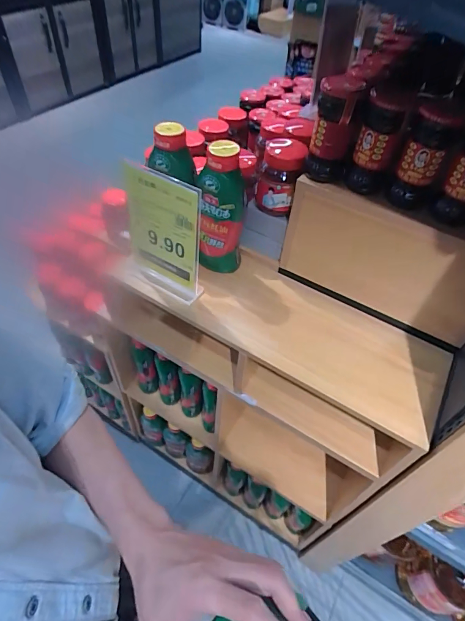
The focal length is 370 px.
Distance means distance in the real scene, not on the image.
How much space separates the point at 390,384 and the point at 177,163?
50.6 cm

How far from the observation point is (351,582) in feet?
3.923

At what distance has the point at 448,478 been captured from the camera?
53.6 centimetres

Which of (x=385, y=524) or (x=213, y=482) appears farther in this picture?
(x=213, y=482)

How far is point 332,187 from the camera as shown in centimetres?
57.8

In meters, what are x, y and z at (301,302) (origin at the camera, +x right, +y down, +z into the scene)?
(0.132, -0.014, 0.706)

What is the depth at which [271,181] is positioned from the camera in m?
0.635

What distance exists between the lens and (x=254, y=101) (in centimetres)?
91.6

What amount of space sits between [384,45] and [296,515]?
3.915 feet

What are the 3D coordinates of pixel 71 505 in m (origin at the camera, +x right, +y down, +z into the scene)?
(-0.149, 0.180, 0.345)

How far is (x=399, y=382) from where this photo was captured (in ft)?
1.968

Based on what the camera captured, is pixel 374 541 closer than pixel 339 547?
Yes

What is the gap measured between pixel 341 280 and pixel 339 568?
1.040 metres

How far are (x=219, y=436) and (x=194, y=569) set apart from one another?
2.407 ft

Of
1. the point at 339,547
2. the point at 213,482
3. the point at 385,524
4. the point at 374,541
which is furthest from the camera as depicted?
the point at 213,482

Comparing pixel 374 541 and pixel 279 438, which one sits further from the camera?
pixel 279 438

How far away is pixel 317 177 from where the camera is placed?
0.584 meters

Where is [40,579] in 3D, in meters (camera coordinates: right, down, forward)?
(-0.142, 0.199, 0.275)

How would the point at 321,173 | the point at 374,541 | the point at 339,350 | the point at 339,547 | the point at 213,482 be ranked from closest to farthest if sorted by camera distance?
the point at 321,173 < the point at 339,350 < the point at 374,541 < the point at 339,547 < the point at 213,482

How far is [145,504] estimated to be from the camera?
1.210 ft

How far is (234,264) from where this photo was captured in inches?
29.93

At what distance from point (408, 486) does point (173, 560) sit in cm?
45.5

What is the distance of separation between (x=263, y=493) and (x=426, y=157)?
1.024 metres
